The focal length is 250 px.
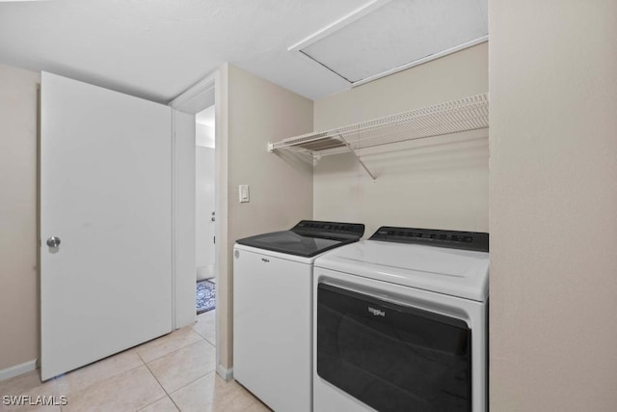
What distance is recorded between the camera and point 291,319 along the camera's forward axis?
127cm

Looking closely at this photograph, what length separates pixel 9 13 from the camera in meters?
1.17

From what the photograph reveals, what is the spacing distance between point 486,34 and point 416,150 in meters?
0.69

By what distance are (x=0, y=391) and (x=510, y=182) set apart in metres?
2.87

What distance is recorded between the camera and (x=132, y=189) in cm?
197

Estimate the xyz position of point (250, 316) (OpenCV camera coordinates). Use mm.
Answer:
(-354, 672, 1488)

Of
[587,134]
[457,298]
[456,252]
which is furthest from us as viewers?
[456,252]

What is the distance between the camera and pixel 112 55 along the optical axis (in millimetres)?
1531

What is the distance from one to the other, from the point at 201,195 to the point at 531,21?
11.5 ft

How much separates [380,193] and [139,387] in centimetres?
206

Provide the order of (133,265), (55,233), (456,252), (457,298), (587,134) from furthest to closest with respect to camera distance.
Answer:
1. (133,265)
2. (55,233)
3. (456,252)
4. (457,298)
5. (587,134)

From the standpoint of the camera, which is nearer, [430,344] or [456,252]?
[430,344]

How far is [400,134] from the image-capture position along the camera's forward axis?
5.31 ft

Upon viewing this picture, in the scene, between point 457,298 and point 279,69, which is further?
point 279,69

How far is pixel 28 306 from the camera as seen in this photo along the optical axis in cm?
171

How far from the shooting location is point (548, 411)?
630 millimetres

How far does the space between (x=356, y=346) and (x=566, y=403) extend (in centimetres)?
62

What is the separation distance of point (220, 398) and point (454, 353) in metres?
1.42

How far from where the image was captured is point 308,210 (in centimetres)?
223

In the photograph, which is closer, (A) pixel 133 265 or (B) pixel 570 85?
(B) pixel 570 85

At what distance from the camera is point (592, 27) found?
0.57 metres

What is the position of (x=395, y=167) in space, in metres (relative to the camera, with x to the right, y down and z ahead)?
(0.62, -0.28, 1.75)

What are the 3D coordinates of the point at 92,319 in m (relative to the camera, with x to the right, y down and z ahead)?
(-1.57, 0.82, 1.78)
